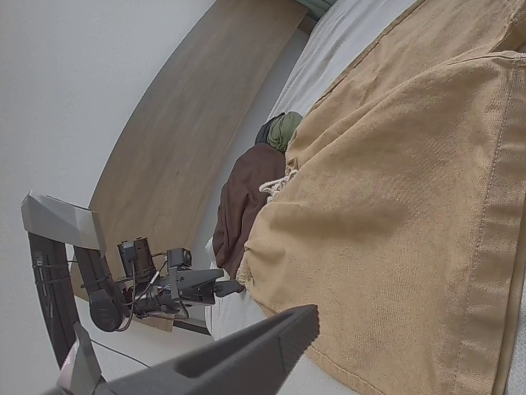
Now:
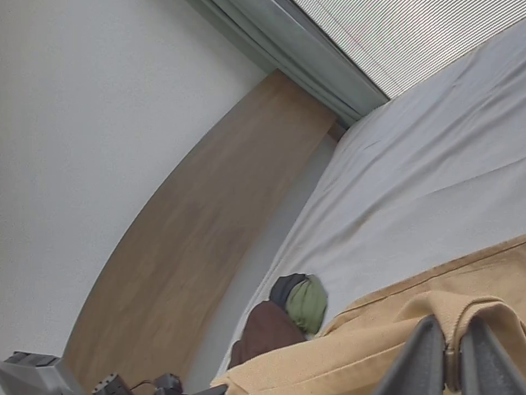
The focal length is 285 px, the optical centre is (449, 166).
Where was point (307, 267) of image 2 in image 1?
[287, 111]
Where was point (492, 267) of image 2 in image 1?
[425, 8]
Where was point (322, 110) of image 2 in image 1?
[292, 5]
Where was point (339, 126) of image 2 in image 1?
[310, 19]
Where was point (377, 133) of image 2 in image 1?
[344, 7]
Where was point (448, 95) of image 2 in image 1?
out of view
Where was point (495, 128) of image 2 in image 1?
out of view
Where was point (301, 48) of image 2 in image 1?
out of view
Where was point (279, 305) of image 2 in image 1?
[262, 142]
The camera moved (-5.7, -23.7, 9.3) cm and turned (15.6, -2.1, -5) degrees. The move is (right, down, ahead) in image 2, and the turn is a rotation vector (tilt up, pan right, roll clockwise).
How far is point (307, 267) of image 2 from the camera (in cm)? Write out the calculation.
In image 1: (287, 111)
Lens distortion: too large to triangulate
Depth ≈ 66.8 cm
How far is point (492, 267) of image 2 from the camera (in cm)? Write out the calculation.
In image 1: (425, 8)
Lens distortion: too large to triangulate
Depth ≈ 32.8 cm
